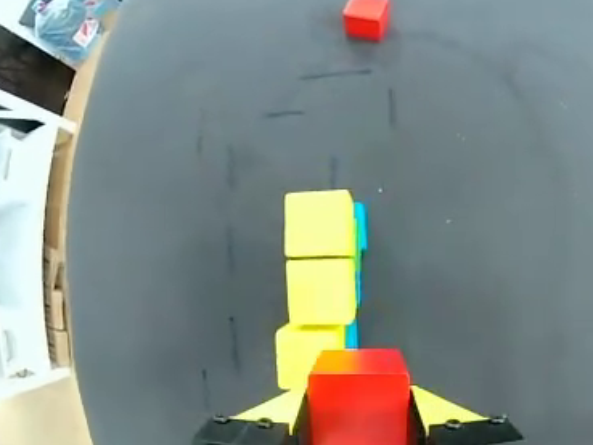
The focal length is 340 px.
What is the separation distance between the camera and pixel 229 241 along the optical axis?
266mm

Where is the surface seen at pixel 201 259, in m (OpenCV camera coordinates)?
(-0.079, 0.029, 0.270)

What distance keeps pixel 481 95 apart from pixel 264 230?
0.205 metres

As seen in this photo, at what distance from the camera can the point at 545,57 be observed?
220 millimetres

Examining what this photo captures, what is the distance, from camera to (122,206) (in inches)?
11.80

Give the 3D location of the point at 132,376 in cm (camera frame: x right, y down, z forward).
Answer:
(-16.6, 14.1, 27.8)

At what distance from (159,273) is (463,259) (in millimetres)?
248

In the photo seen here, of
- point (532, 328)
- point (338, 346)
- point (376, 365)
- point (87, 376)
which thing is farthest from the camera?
point (87, 376)

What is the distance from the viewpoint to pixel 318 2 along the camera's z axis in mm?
279

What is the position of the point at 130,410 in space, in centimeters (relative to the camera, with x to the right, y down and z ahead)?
(-17.8, 17.9, 27.5)

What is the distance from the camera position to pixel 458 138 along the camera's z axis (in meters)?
0.232

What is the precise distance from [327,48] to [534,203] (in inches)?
8.42

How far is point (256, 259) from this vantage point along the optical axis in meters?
0.258

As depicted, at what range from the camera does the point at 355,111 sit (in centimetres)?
25.4

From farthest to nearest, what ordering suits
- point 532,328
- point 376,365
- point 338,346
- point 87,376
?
point 87,376 → point 532,328 → point 338,346 → point 376,365

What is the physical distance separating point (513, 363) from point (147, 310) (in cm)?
31.0

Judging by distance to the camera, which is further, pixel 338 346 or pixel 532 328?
pixel 532 328

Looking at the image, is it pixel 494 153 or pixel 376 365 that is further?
pixel 494 153

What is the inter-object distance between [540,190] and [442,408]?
0.703 ft

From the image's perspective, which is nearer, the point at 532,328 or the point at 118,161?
the point at 532,328

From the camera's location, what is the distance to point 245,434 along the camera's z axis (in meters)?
0.069

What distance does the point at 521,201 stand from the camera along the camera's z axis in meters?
0.213

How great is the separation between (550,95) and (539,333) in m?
0.203
